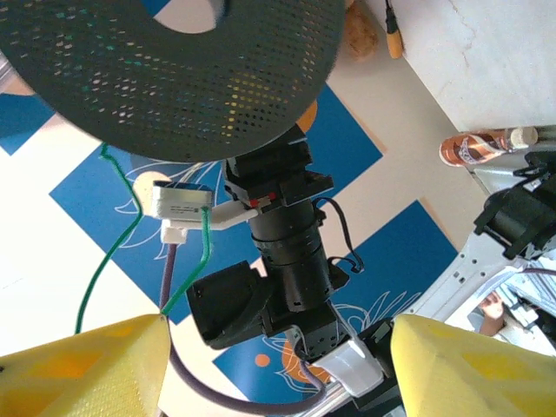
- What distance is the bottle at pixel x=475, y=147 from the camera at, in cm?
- 56.4 centimetres
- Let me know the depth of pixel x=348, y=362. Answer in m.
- 0.400 metres
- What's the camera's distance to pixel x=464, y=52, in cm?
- 48.3 centimetres
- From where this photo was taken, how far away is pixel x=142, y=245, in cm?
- 77.1 centimetres
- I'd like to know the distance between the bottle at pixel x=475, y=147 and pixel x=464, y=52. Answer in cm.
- 15.9 centimetres
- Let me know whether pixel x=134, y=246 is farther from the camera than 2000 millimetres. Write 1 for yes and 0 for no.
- 0
